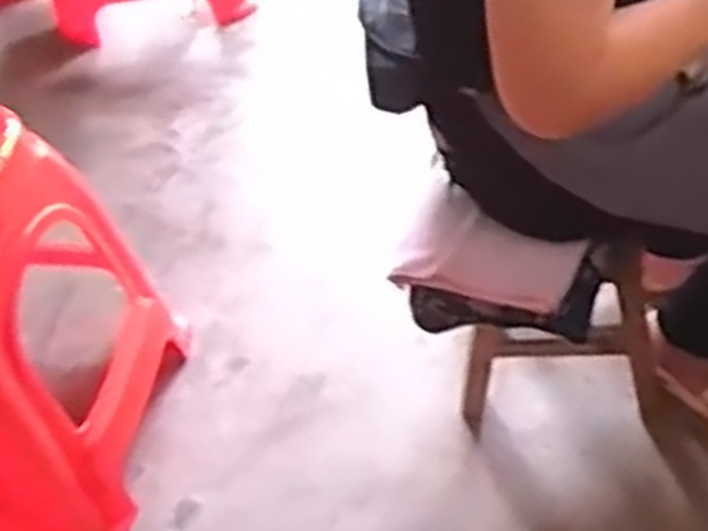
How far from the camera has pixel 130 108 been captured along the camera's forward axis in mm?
2065

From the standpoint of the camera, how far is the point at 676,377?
1331mm

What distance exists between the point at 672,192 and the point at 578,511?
20.48 inches

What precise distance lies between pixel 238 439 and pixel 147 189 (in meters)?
0.562

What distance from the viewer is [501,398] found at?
1399 millimetres

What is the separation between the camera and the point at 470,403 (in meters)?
1.391

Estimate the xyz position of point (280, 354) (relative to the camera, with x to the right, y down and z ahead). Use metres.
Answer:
(-0.106, 0.130, 1.564)

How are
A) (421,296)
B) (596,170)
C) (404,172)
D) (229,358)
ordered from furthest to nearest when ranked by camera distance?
(404,172), (229,358), (421,296), (596,170)

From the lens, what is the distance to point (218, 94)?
1.967 m

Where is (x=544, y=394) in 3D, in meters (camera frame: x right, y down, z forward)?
(0.261, 0.174, 1.394)

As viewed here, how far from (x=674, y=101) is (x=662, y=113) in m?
0.020

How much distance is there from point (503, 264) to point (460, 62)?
235mm

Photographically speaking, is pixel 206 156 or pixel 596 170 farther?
pixel 206 156

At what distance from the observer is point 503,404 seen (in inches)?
55.03

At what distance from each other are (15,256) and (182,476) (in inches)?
16.48

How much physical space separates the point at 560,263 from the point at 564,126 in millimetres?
289

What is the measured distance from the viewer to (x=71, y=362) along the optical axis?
1.592 m

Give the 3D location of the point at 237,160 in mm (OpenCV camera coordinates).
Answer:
(-207, -191, 1869)

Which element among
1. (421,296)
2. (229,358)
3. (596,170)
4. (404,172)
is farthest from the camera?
(404,172)

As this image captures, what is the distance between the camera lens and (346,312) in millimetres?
1593

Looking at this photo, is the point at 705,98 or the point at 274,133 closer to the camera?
the point at 705,98

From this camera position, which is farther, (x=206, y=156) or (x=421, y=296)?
(x=206, y=156)

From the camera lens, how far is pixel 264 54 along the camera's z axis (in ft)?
6.600
